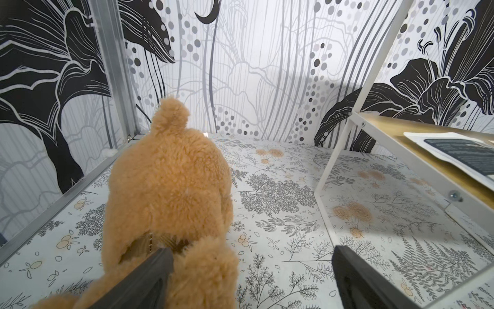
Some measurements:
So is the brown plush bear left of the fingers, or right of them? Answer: left
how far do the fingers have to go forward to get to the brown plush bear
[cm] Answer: 3.7
